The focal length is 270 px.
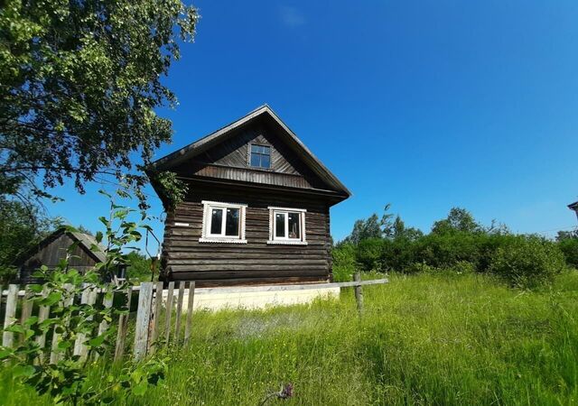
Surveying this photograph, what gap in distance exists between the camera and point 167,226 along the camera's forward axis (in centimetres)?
952

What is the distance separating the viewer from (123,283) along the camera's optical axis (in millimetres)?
2383

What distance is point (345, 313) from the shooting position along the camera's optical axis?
6.30m

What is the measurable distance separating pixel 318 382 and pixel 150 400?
182 cm

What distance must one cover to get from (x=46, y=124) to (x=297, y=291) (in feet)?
32.5

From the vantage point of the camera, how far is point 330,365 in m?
3.63

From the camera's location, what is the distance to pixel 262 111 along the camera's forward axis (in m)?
11.6

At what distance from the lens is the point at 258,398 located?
2.84 meters

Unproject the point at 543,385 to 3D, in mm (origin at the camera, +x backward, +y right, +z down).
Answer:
(-2691, 2559, 1840)

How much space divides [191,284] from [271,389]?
2.32m

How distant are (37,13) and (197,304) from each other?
8182 mm

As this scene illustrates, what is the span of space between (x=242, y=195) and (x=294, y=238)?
9.40 ft

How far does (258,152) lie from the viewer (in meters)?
11.7

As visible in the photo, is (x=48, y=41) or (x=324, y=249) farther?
(x=324, y=249)

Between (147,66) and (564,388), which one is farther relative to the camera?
(147,66)

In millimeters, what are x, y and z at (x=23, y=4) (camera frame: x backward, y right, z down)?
(-5559, -5528, -4120)

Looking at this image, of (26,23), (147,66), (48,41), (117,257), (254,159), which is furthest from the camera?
(254,159)

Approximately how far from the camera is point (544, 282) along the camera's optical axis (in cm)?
944

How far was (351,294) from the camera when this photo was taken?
10.4 metres

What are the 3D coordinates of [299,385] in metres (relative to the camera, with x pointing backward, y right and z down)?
(-3.14, 0.12, 2.15)

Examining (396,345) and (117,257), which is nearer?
(117,257)

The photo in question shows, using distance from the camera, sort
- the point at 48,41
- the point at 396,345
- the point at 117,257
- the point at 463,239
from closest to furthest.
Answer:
the point at 117,257
the point at 396,345
the point at 48,41
the point at 463,239

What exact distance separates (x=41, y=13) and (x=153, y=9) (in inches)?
108
